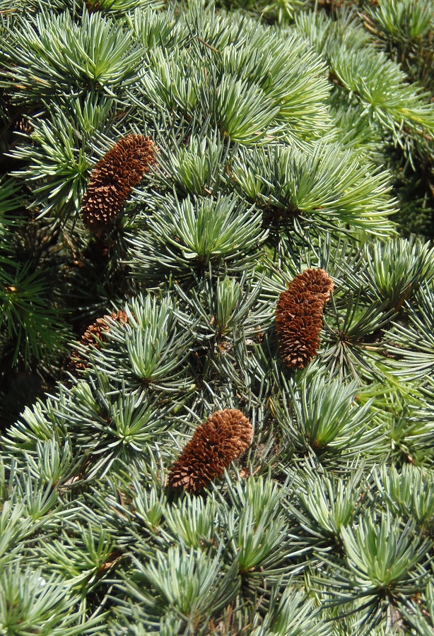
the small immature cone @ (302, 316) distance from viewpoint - 14.6 inches
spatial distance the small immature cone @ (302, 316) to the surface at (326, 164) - 3.0 inches
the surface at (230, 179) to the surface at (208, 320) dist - 2.7 inches
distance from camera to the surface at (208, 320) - 14.9 inches
